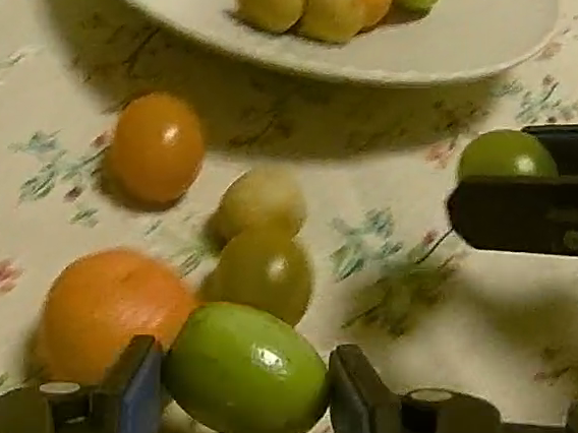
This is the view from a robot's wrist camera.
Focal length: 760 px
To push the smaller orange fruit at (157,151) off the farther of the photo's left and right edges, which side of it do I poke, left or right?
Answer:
Left
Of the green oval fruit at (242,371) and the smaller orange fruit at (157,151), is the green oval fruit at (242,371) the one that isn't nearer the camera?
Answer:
No
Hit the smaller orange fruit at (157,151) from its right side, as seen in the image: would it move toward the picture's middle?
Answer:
No
